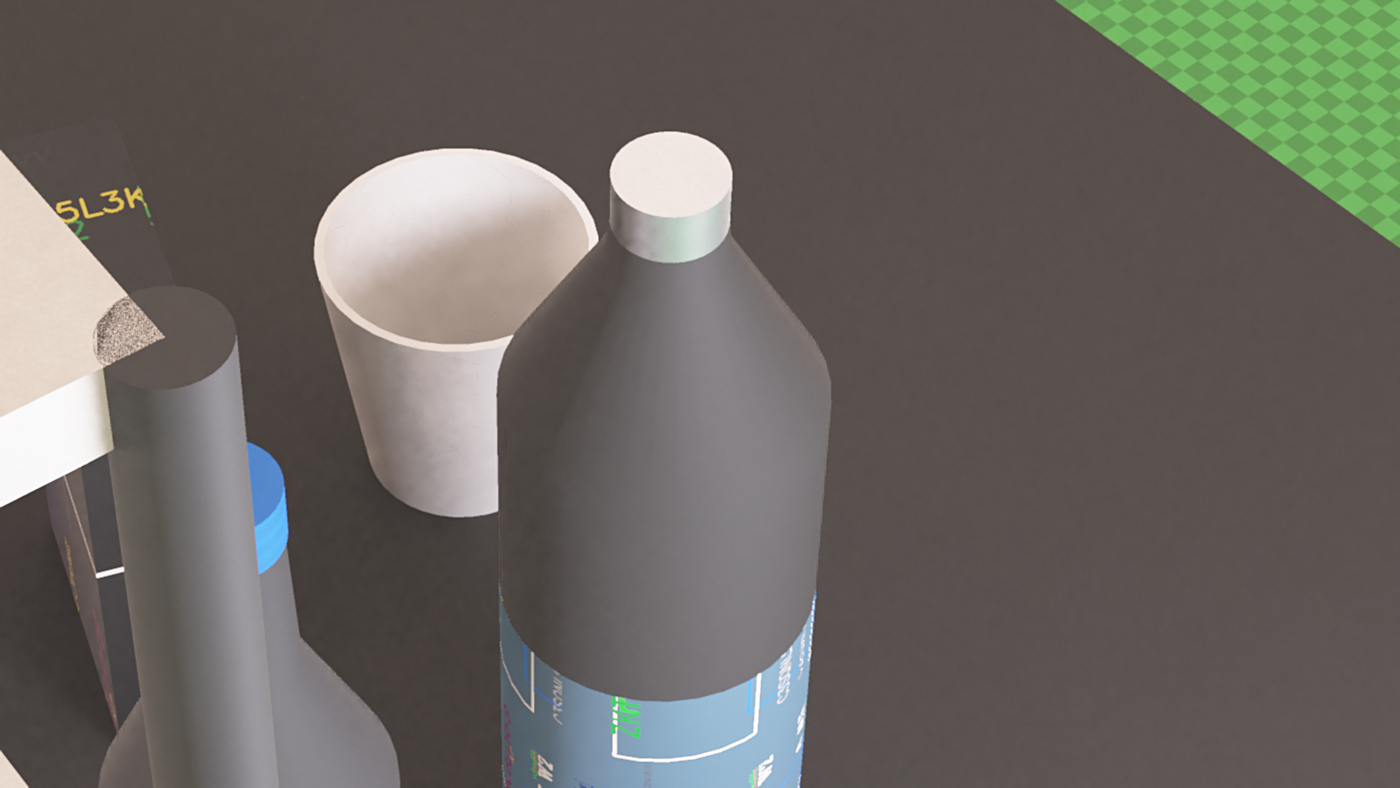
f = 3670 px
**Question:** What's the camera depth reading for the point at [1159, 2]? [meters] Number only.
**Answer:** 2.60

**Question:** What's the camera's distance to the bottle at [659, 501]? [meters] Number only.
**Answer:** 0.93

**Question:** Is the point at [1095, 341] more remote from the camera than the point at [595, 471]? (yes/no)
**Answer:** yes

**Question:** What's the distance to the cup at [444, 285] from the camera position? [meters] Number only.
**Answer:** 1.25

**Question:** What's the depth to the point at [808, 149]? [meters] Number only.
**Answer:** 1.36

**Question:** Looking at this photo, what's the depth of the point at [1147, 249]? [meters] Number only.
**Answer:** 1.33

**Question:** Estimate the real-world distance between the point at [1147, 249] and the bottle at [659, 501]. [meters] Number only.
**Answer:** 0.44

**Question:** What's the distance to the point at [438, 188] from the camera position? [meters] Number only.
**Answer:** 1.22

